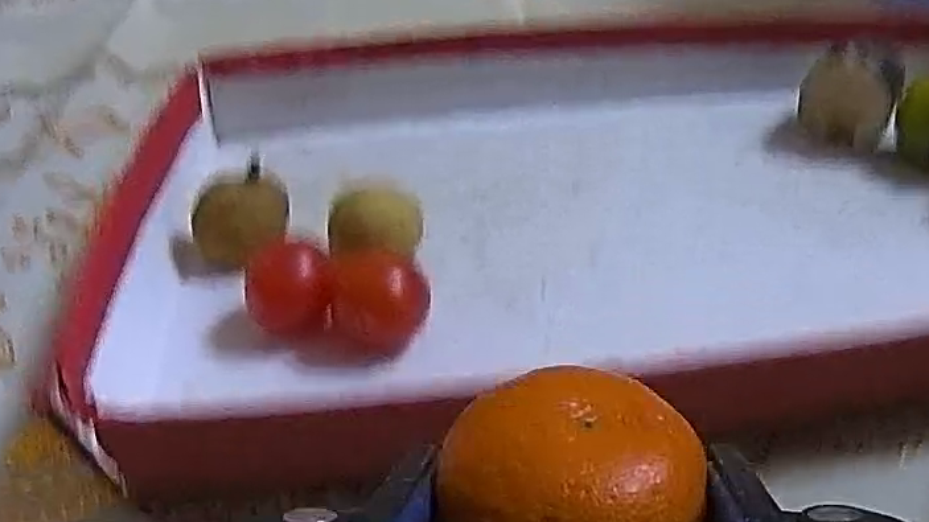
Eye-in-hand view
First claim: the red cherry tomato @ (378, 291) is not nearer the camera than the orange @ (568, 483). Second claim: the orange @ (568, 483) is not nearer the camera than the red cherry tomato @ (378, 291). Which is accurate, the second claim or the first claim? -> The first claim
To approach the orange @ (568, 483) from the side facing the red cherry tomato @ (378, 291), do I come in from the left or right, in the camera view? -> Left
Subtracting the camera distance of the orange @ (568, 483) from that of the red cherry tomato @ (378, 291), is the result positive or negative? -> Positive
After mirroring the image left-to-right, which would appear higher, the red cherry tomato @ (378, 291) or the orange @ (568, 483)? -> The red cherry tomato
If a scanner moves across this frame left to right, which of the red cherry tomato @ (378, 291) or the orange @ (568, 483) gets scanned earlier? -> The red cherry tomato
